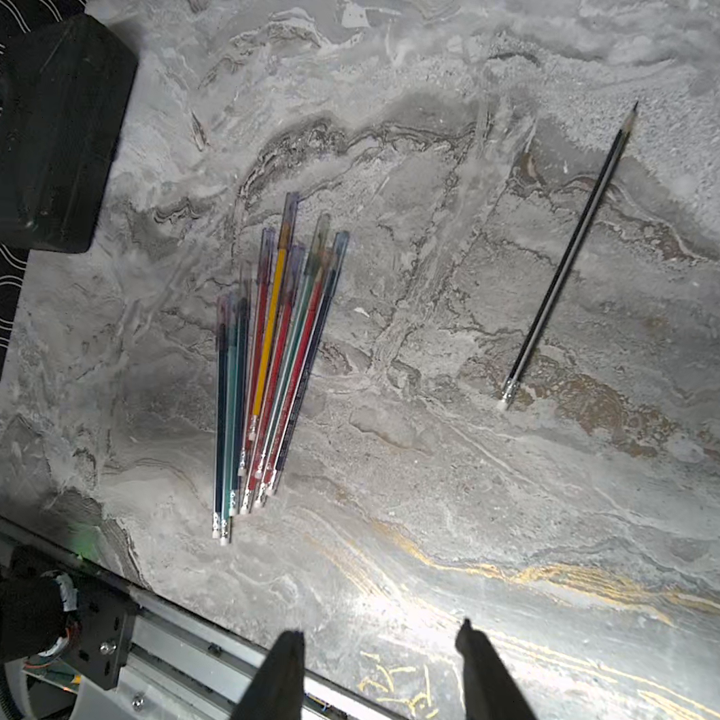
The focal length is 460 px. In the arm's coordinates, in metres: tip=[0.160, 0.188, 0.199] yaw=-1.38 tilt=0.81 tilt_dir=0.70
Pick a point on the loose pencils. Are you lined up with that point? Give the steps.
Loose pencils: pixel (277, 351)
Going straight down, the gripper lands at: (539, 565)
Gap right in the image ~ -0.191 m
Gap up in the image ~ 0.142 m
Image right, in the arm's axes = (cos(yaw), sin(yaw)) = (cos(-1.38), sin(-1.38)) = (0.190, -0.982)
Image up, in the arm's axes = (-sin(yaw), cos(yaw)) = (0.982, 0.190)
Move = gap right * image right + gap up * image up = -0.191 * (0.190, -0.982) + 0.142 * (0.982, 0.190) = (0.103, 0.215) m
Goal = tip + move = (0.160, 0.188) + (0.103, 0.215) = (0.263, 0.403) m
Distance to move = sqrt(0.103**2 + 0.215**2) = 0.238 m
Lined up (within 0.02 m)? 0.238 >= 0.02, so no
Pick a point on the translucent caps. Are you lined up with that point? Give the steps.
Translucent caps: pixel (289, 215)
Going straight down, the gripper lands at: (539, 565)
Gap right in the image ~ -0.185 m
Gap up in the image ~ 0.252 m
Image right, in the arm's axes = (cos(yaw), sin(yaw)) = (cos(-1.38), sin(-1.38)) = (0.190, -0.982)
Image up, in the arm's axes = (-sin(yaw), cos(yaw)) = (0.982, 0.190)
Move = gap right * image right + gap up * image up = -0.185 * (0.190, -0.982) + 0.252 * (0.982, 0.190) = (0.212, 0.230) m
Goal = tip + move = (0.160, 0.188) + (0.212, 0.230) = (0.372, 0.418) m
Distance to move = sqrt(0.212**2 + 0.230**2) = 0.313 m
Lined up (within 0.02 m)? 0.313 >= 0.02, so no
